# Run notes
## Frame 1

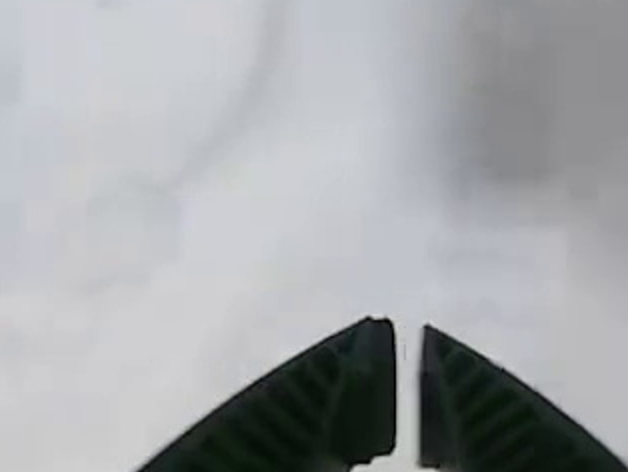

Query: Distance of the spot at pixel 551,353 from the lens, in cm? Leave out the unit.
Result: 15.6
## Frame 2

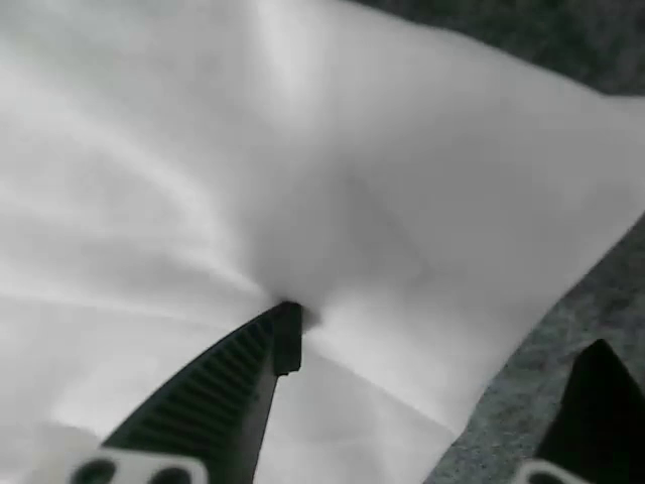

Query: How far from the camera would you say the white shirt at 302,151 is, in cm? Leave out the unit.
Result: 9.7
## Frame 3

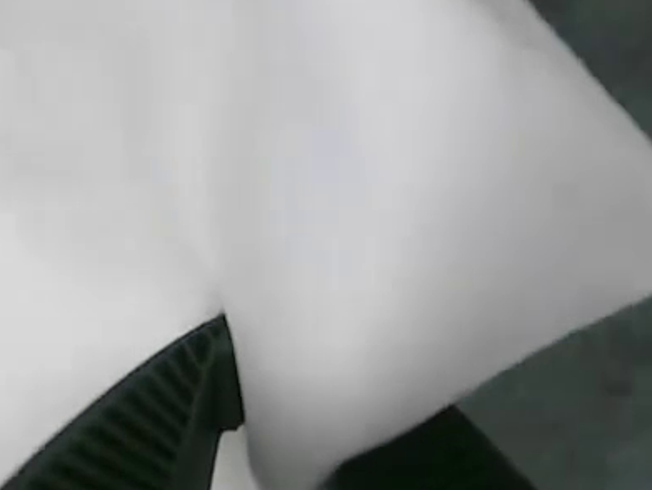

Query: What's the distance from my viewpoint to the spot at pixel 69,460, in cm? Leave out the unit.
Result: 9.4
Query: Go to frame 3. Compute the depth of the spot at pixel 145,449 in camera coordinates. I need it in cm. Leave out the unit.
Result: 9.9
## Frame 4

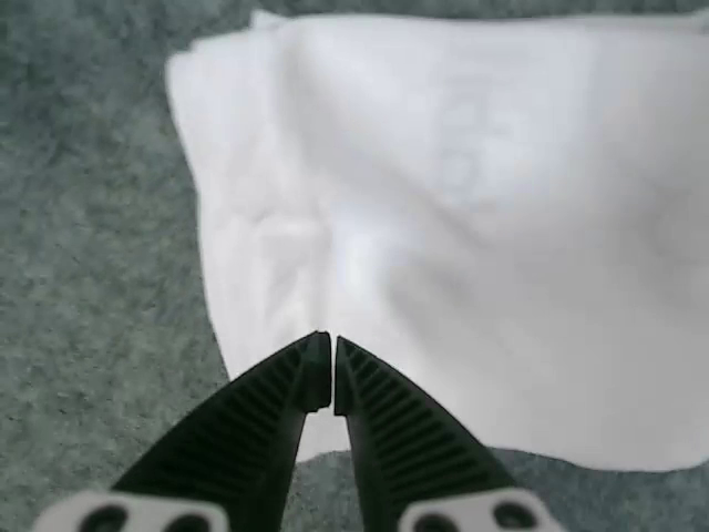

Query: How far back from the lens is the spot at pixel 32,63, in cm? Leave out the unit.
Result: 14.2
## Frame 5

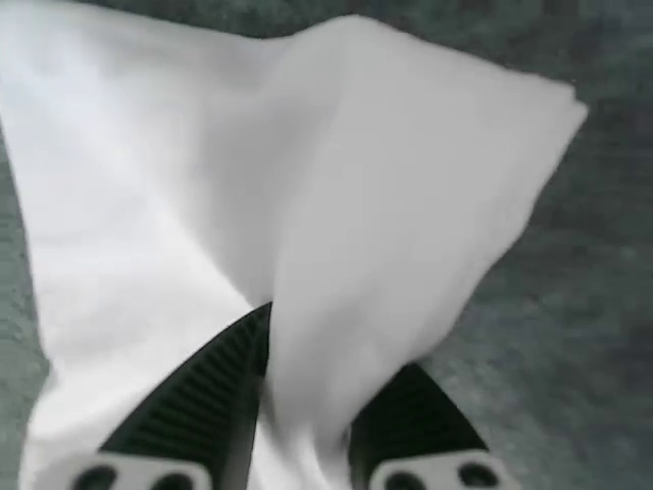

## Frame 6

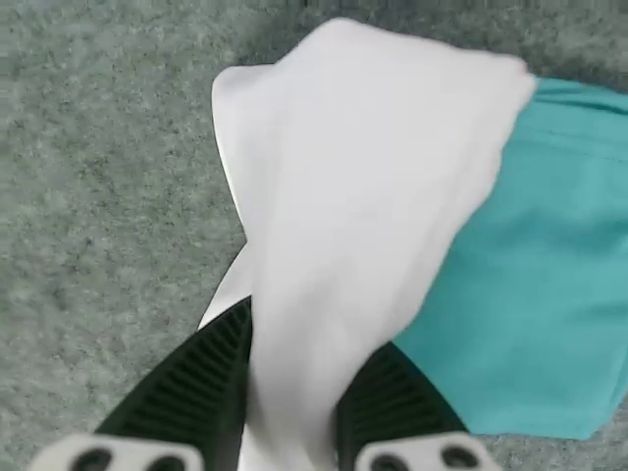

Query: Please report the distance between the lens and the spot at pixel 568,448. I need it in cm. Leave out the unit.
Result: 22.7
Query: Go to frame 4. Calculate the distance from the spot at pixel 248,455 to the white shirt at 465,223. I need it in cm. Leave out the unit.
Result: 10.1
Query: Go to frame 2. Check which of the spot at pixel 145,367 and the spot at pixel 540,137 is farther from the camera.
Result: spot at pixel 145,367
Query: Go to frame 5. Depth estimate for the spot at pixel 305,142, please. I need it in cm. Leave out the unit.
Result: 12.5
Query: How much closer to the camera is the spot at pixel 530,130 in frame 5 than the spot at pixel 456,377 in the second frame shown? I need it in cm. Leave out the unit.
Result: 2.4
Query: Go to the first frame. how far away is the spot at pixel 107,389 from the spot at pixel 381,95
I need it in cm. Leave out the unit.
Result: 7.5
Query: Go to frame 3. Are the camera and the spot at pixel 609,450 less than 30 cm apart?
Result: yes
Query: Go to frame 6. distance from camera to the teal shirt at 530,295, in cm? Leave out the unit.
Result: 20.2
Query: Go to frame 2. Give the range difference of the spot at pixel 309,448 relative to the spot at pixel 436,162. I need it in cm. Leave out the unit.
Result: 6.7
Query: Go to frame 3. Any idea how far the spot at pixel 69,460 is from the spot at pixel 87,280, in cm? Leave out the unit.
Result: 6.7
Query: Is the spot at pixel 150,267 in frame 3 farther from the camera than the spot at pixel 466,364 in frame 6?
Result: no
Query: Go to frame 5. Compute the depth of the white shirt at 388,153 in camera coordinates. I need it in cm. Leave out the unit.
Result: 12.2
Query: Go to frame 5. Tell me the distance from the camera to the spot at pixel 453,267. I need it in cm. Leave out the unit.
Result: 12.8
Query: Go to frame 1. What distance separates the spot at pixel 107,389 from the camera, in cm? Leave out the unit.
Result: 17.5
